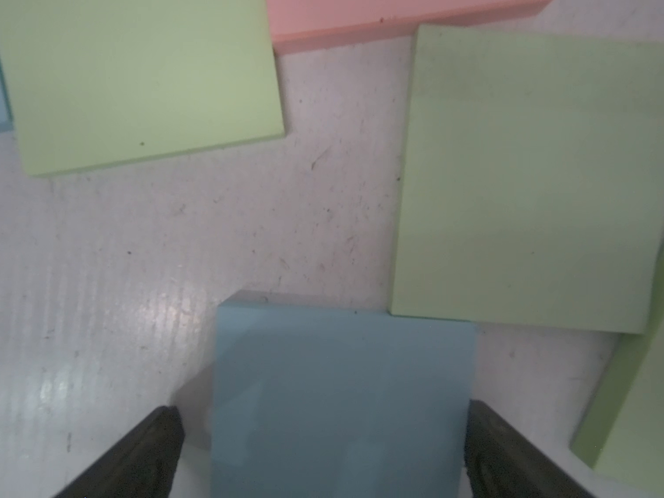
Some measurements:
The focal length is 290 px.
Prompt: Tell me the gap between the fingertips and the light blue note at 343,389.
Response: 0.02 metres away.

